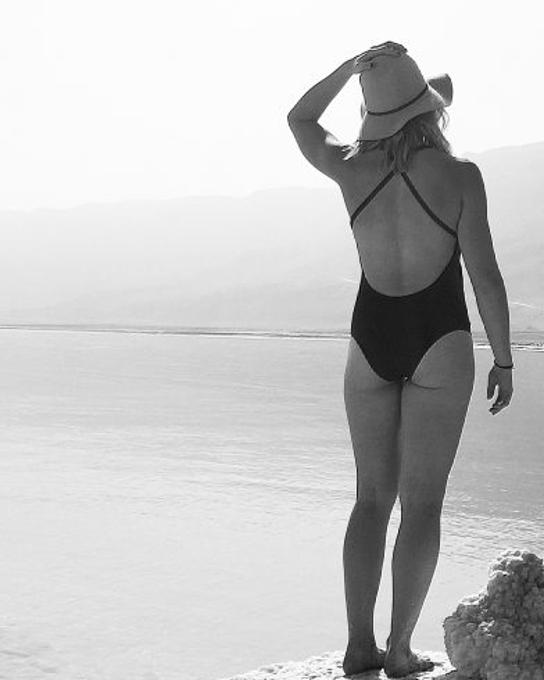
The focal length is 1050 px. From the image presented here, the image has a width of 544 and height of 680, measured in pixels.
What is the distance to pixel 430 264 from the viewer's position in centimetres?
322

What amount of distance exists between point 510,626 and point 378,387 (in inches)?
32.0

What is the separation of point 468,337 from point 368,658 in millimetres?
1075

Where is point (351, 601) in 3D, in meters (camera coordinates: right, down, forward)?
(0.26, 0.85, 3.43)

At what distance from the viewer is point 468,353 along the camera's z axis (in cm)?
323

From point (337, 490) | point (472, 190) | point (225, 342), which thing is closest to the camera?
point (472, 190)

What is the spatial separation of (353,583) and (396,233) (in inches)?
44.2

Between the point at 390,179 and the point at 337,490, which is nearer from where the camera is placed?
the point at 390,179

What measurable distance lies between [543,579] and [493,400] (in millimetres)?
587

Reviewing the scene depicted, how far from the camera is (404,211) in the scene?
3.23 meters

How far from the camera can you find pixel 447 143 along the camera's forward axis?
3.28m

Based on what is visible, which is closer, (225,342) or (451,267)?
(451,267)

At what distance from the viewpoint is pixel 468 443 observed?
51.0ft

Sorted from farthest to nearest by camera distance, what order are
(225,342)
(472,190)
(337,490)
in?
(225,342) > (337,490) > (472,190)

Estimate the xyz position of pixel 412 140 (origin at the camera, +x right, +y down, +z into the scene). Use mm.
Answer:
(444, -626, 3261)

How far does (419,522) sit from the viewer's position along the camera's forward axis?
324cm

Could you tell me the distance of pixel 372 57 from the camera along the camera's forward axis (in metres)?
3.31

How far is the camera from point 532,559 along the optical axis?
304cm

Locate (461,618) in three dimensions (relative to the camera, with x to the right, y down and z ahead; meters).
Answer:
(0.55, 0.81, 3.05)

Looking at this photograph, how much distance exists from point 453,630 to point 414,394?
0.70 m

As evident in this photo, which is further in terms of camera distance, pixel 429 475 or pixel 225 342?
pixel 225 342

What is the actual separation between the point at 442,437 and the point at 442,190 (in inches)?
29.8

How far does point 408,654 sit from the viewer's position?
3.34 meters
